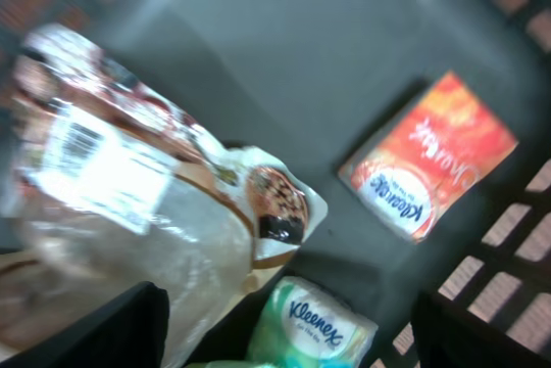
What width must the gripper clear to close on the orange packet at (409, 175)? [cm]
Answer:
roughly 5.1 cm
The white barcode label at (105, 173): how wide? [cm]
Answer:
roughly 5.1 cm
closest to cam between the orange packet at (409, 175) and the white barcode label at (105, 173)?
Answer:
the white barcode label
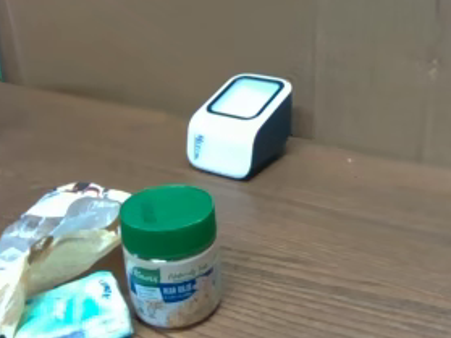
What width must the gripper clear to close on the jar? [cm]
Answer:
roughly 6.5 cm
